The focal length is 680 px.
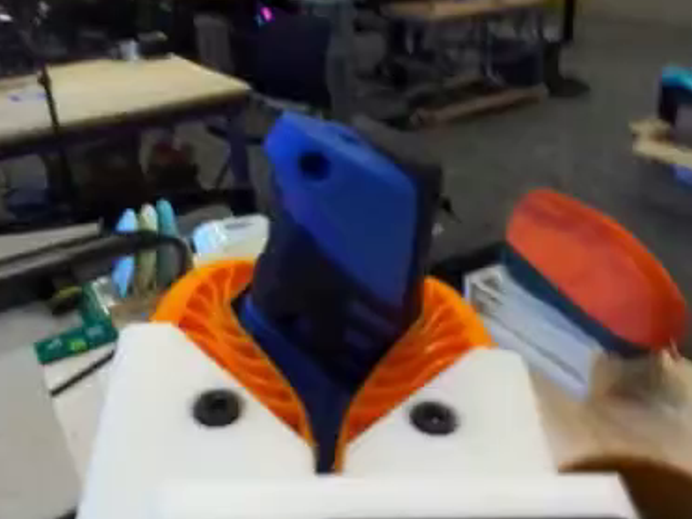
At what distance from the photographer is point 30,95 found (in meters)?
2.12

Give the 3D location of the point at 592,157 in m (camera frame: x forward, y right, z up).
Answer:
(3.346, 1.194, 0.501)

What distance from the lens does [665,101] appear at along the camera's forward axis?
3.08 meters

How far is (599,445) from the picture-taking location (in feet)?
2.07

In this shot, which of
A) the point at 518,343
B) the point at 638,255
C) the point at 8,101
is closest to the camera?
the point at 638,255

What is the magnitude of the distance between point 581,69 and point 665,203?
2184 millimetres

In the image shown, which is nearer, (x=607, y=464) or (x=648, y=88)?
(x=607, y=464)

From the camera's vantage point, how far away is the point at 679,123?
3021 mm

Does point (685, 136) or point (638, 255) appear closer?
point (638, 255)

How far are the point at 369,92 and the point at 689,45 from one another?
99.40 inches

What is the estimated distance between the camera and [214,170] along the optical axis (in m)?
3.19

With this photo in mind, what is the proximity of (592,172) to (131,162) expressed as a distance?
2066 mm

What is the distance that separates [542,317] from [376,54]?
4148 millimetres

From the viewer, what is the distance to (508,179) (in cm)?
314.3

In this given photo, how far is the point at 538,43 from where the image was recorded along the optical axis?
437.8 centimetres

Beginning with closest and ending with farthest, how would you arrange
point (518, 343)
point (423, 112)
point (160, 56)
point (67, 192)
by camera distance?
point (518, 343) < point (67, 192) < point (160, 56) < point (423, 112)

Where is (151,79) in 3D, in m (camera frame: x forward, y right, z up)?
(2.329, -0.684, 0.635)

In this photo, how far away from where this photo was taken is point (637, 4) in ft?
18.38

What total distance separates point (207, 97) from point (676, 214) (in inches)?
74.83

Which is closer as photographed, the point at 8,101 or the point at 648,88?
the point at 8,101

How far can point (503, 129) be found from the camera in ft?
12.33

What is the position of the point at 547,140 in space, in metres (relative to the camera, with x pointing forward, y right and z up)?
(3.582, 1.050, 0.626)

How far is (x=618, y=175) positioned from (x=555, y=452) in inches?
109.89
